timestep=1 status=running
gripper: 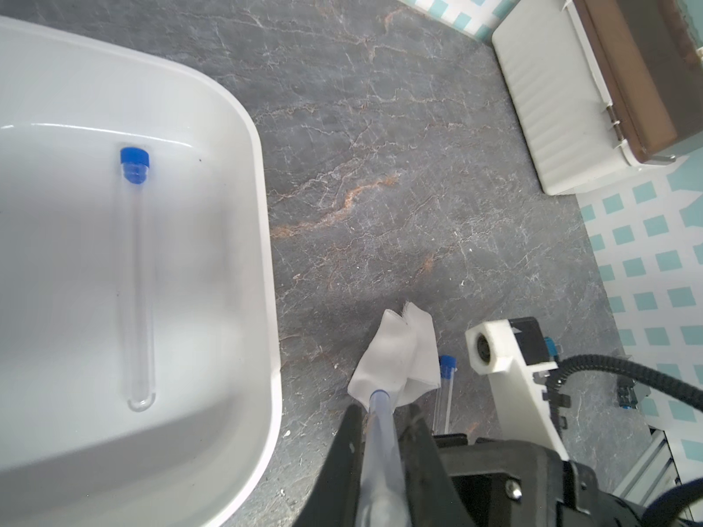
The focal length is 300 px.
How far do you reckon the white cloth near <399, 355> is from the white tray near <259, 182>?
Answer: 18.7 centimeters
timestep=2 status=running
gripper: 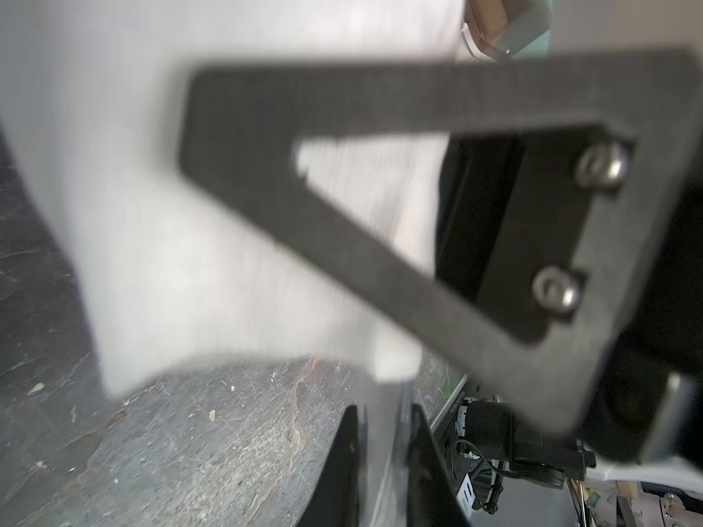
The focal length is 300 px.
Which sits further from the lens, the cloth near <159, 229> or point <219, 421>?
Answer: point <219, 421>
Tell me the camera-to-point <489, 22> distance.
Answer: 37.5 centimeters
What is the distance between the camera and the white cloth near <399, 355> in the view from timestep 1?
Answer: 27.8 centimeters
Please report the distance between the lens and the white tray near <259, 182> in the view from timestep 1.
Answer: 19.4 centimeters
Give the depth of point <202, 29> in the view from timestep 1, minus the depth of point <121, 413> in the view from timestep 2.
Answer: 8.7 centimeters
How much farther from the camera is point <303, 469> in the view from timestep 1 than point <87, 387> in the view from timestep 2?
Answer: 4.9 centimeters
